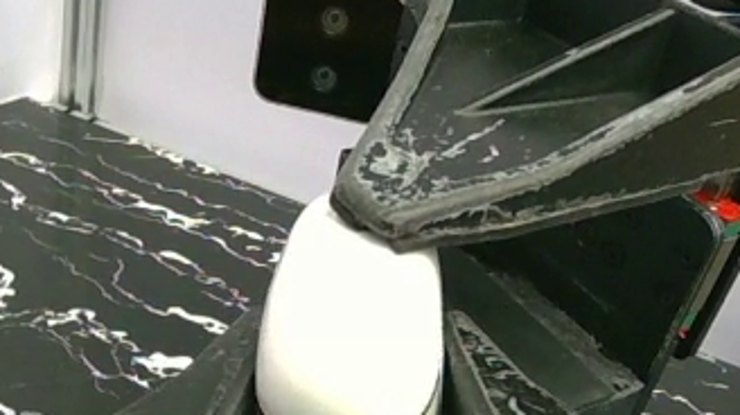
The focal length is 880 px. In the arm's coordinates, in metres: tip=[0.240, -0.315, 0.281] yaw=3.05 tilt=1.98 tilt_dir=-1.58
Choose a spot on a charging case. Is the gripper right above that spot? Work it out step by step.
Charging case: pixel (346, 373)
Where the gripper would land: (355, 334)
Offset right in the image ≈ -0.004 m
Offset up in the image ≈ -0.043 m
Image right, in the arm's axes = (cos(yaw), sin(yaw)) = (cos(3.05), sin(3.05)) = (-0.996, 0.091)
Image up, in the arm's axes = (-sin(yaw), cos(yaw)) = (-0.091, -0.996)
Move = offset right * image right + offset up * image up = -0.004 * (-0.996, 0.091) + (-0.043) * (-0.091, -0.996) = (0.008, 0.042) m
New position = tip + move = (0.240, -0.315) + (0.008, 0.042) = (0.248, -0.273) m
Length of the move = sqrt(0.008^2 + 0.042^2) = 0.043 m
Lined up (within 0.02 m)? 0.043 >= 0.02, so no
